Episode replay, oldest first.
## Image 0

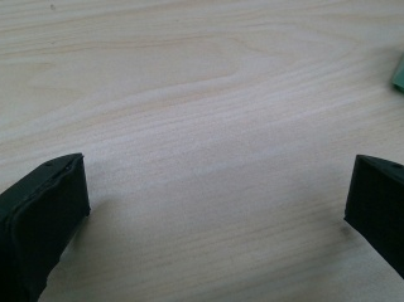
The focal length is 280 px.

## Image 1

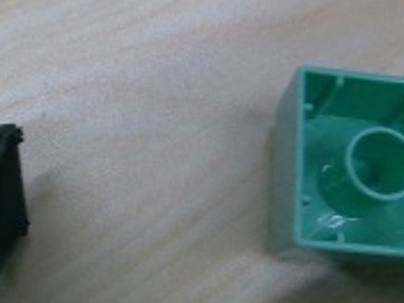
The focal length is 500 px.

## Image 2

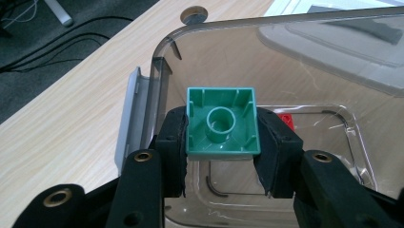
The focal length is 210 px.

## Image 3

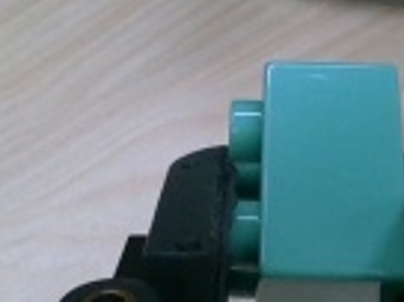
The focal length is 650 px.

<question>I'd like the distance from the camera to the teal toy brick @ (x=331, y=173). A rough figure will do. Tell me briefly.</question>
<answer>Depth: 9 cm.</answer>
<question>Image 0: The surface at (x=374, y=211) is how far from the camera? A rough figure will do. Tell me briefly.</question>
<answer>About 8 cm.</answer>
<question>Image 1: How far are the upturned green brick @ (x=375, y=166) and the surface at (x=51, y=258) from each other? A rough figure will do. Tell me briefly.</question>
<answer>Roughly 6 cm.</answer>
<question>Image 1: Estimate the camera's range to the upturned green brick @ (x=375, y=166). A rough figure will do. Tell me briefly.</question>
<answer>Around 9 cm.</answer>
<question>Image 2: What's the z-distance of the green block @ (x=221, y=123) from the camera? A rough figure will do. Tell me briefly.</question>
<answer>That's 12 cm.</answer>
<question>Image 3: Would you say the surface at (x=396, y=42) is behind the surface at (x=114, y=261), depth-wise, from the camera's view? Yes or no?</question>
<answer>Yes.</answer>
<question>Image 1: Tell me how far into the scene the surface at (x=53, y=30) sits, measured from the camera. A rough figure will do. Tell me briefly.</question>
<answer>The depth is 11 cm.</answer>
